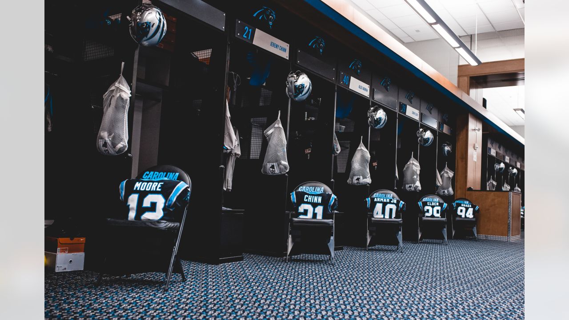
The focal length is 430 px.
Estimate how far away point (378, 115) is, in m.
5.941
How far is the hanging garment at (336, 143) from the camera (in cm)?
566.0
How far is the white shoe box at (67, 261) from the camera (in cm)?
306.2
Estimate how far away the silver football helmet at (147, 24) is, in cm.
293.0
